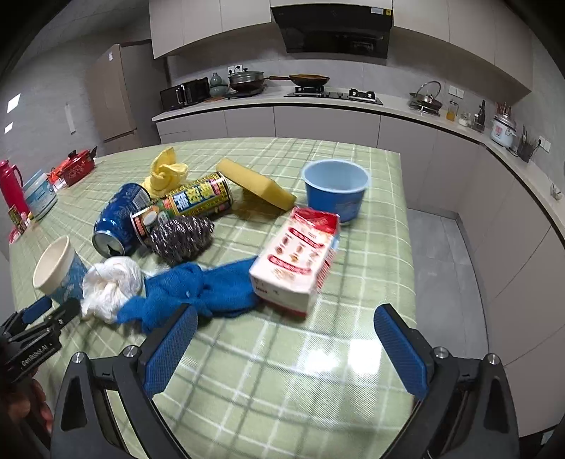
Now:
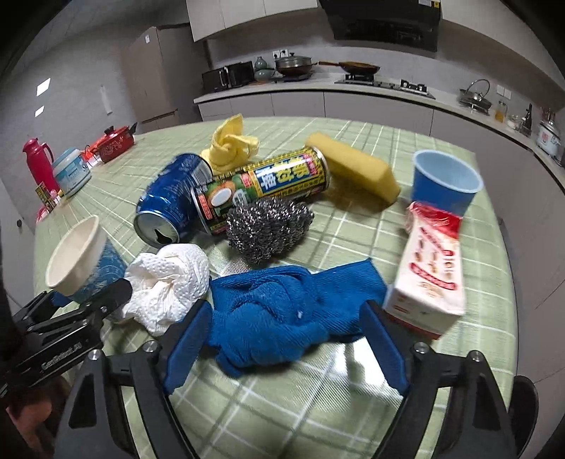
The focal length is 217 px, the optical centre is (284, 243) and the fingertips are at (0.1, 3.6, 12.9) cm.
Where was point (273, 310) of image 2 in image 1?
[169, 290]
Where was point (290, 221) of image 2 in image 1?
[192, 232]
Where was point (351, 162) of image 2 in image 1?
[244, 181]
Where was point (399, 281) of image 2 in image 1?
[253, 268]
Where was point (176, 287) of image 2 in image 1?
[121, 285]
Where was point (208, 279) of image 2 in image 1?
[141, 278]
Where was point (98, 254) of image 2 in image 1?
[68, 265]
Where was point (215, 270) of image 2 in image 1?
[148, 273]
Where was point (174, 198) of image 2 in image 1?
[119, 220]
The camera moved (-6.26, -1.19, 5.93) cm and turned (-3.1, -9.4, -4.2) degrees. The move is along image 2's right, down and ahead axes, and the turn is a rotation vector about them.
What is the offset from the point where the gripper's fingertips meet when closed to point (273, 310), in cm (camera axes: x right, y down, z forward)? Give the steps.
Same point in image 1: (169, 290)
Lens distortion: too large to triangulate
Depth ≈ 10.9 cm
Right of the camera = (x - centre x) * depth / focal length = (273 - 284) * 10.9 / 217 = -0.6 cm
Down from the camera = (y - centre y) * depth / focal length = (310 - 243) * 10.9 / 217 = 3.4 cm
Offset = (right, down, depth) - fingertips = (-0.6, 3.4, 10.9) - (0.1, 3.6, 12.9) = (-0.7, -0.2, -2.0) cm
If I closed now, would that point be between the fingertips? yes
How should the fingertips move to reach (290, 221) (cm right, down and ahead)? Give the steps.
Same point in image 1: (192, 232)
Lens distortion: too large to triangulate
Depth ≈ 16.5 cm
Right of the camera = (x - centre x) * depth / focal length = (290 - 284) * 16.5 / 217 = 0.5 cm
Down from the camera = (y - centre y) * depth / focal length = (221 - 243) * 16.5 / 217 = -1.7 cm
Offset = (right, down, depth) - fingertips = (0.5, -1.7, 16.5) - (0.1, 3.6, 12.9) = (0.4, -5.3, 3.6) cm
If I closed now, would that point be between the fingertips? no
